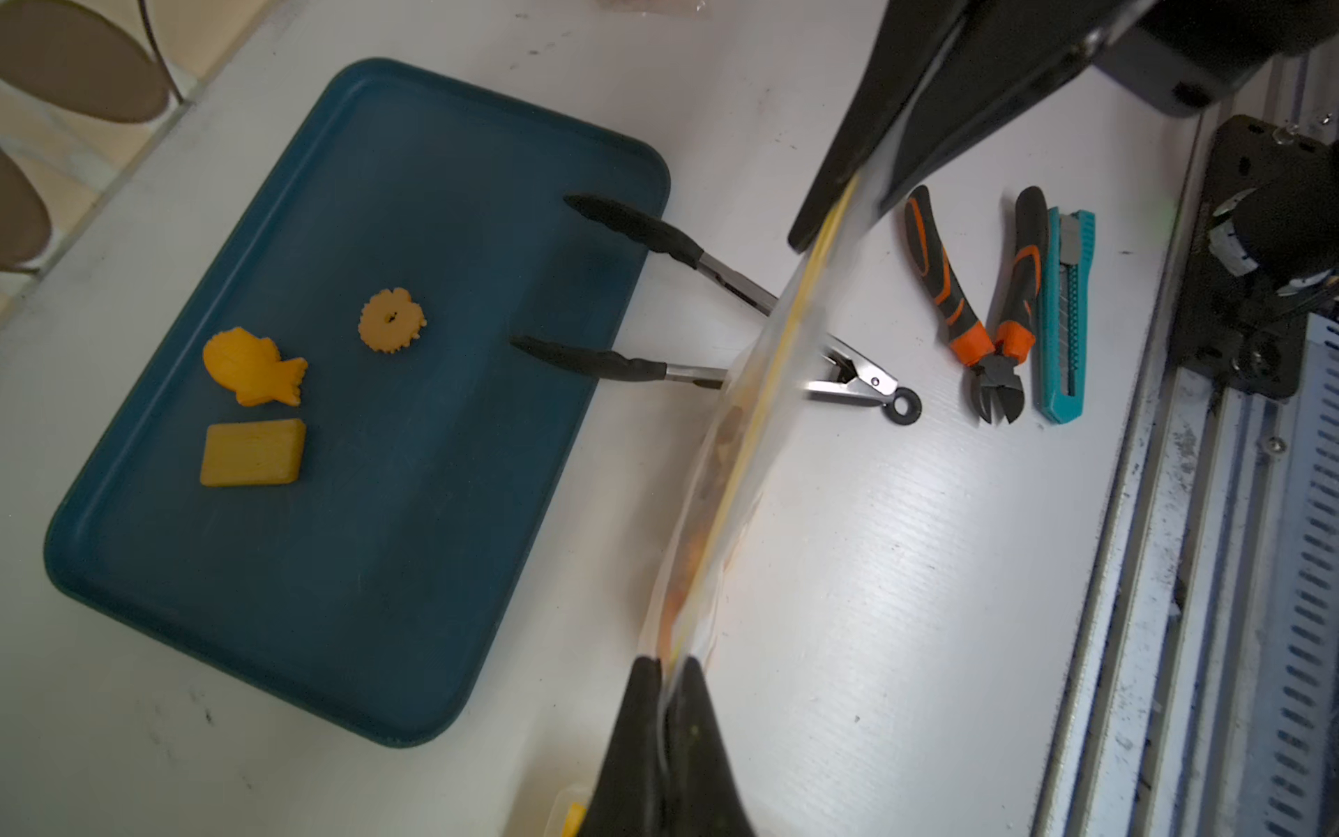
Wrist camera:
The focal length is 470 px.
Input: Which half of the photo could you skip when looking for the yellower rectangular block cookie at pixel (252, 452), right or left?
Output: Right.
Input: Which side of centre, right or left, is the only one the orange frilled round cookie at pixel (392, 319) is absent from?
Output: Right.
Input: Suppose a fan blew on the rectangular plastic tray at pixel (405, 508) from the side that faces away from the centre of the picture. Which way would it get pushed, right or left?
Output: Right.
Input: If this photo were rotated 180 degrees, which side would the orange fish-shaped cookie at pixel (250, 367) be on, right or left?
Output: Right.
